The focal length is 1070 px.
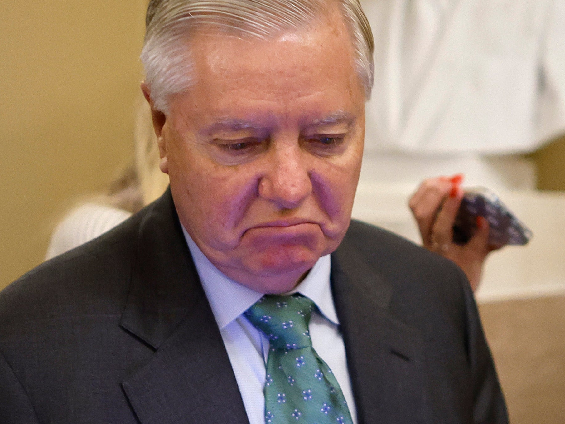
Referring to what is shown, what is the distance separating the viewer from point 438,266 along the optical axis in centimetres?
135

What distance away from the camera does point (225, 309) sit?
113cm

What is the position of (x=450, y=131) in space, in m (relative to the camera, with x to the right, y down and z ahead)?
(0.42, -0.20, 2.66)

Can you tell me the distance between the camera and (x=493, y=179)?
2695mm

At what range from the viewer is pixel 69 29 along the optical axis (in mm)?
3503

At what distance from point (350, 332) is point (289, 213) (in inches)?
8.3

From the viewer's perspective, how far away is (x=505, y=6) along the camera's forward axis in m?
2.69

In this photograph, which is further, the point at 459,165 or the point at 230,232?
the point at 459,165

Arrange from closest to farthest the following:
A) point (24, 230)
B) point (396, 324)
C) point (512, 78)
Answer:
point (396, 324)
point (512, 78)
point (24, 230)

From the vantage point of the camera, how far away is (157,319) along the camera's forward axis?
3.61 feet

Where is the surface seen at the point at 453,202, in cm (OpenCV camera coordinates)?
(30, -2, 186)

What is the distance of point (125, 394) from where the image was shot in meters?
1.05

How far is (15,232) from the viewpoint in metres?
3.25

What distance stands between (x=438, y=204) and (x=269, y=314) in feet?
2.65

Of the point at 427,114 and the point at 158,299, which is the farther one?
the point at 427,114

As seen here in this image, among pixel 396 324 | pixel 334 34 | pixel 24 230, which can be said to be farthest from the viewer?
pixel 24 230

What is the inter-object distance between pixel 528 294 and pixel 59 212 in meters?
1.38

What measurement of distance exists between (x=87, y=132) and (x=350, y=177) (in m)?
2.58

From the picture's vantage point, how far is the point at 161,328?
3.59 feet

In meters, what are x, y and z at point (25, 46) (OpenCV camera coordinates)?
(-0.75, -0.48, 3.31)

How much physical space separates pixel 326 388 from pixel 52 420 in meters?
0.29

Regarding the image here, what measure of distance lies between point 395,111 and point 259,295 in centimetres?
167

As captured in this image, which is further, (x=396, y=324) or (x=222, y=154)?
(x=396, y=324)
